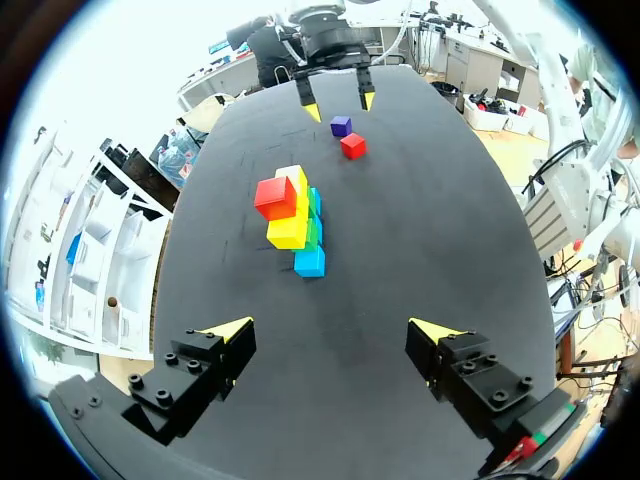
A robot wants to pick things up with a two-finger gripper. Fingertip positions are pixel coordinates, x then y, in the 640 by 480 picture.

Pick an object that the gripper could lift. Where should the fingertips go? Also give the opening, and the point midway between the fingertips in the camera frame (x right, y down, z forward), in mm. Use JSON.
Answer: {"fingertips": [[265, 242], [309, 173]], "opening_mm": 90, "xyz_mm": [-42, -40, 210]}

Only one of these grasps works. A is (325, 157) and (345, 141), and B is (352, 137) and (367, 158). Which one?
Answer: B

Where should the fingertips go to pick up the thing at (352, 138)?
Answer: [[331, 147], [374, 156]]

